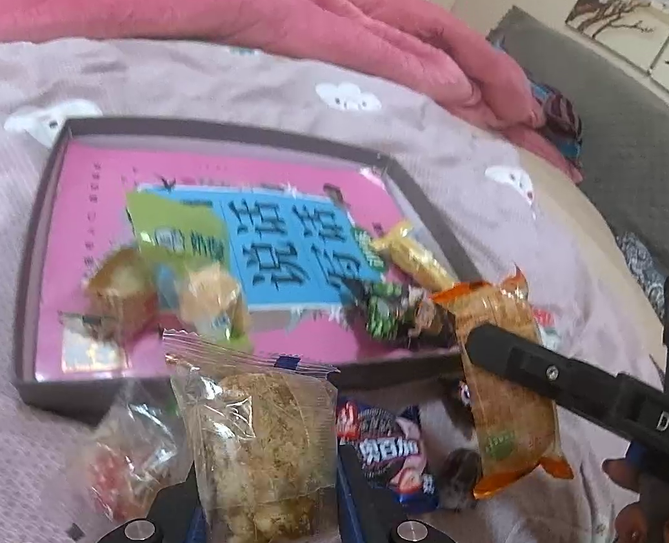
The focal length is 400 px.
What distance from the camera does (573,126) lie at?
124.1 centimetres

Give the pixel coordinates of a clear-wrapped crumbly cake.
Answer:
(264, 446)

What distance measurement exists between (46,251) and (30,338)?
6.6cm

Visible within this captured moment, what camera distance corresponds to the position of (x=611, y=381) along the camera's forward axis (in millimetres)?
115

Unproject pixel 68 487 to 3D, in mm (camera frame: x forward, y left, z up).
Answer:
(113, 104, -81)

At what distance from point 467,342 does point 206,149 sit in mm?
256

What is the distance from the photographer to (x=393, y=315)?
0.231 m

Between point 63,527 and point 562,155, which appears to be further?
point 562,155

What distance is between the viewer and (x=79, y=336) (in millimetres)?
161

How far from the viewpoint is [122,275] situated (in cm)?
16.6

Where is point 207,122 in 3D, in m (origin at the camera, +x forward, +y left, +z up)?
(0.301, 0.099, 0.126)

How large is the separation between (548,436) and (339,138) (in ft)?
1.155

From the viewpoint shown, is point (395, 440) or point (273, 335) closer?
point (395, 440)

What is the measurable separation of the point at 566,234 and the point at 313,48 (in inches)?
22.02

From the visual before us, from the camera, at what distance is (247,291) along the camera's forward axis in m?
0.227

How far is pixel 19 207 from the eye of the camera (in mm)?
192

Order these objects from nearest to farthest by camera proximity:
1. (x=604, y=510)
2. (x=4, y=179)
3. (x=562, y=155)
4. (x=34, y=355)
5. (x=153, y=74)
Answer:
(x=34, y=355)
(x=4, y=179)
(x=604, y=510)
(x=153, y=74)
(x=562, y=155)

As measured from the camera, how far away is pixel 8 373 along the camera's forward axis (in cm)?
13.0
